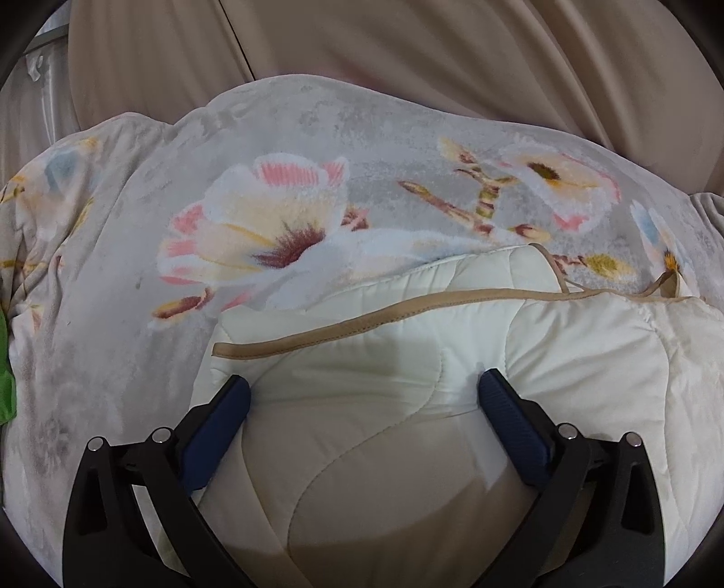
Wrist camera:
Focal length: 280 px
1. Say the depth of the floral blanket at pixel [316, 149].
Approx. 26.4 centimetres
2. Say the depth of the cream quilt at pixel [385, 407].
Approx. 10.8 centimetres
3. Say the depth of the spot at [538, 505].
Approx. 4.0 centimetres
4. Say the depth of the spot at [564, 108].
Approx. 26.3 centimetres
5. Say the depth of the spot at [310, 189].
Approx. 23.4 centimetres
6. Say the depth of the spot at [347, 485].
Approx. 9.0 centimetres
